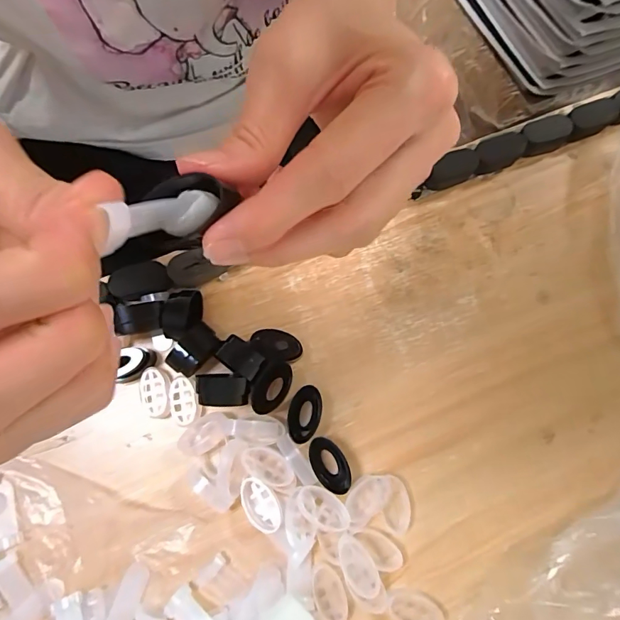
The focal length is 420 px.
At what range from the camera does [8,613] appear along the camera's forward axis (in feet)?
0.804

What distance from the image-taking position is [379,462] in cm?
26.4

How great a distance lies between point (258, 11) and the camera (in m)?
0.253

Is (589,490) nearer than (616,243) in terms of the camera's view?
Yes

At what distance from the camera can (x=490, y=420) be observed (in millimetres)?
271

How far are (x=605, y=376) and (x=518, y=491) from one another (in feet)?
0.322

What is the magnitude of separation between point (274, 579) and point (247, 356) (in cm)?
13.1

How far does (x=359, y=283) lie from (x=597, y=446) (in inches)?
7.28

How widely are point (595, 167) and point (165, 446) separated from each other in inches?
14.31

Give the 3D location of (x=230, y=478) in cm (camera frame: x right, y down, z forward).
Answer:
(-4.7, 9.9, 25.0)

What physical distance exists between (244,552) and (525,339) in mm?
226

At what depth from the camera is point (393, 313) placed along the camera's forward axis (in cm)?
28.7

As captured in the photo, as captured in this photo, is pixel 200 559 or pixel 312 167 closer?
pixel 312 167

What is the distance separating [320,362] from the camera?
0.279 metres

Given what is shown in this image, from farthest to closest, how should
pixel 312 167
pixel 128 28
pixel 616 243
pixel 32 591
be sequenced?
pixel 616 243 > pixel 32 591 > pixel 128 28 > pixel 312 167

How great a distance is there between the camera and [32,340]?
0.100 metres

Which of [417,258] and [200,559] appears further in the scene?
[417,258]

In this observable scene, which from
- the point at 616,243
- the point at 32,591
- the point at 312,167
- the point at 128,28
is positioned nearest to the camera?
the point at 312,167

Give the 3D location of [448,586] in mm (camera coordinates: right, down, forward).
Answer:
(82, 164, 248)

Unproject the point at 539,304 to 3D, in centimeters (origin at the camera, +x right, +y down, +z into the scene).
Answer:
(15.9, -0.4, 28.6)

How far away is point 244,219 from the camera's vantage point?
12.3 centimetres

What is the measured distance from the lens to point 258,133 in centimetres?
13.8

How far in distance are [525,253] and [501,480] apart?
0.155m
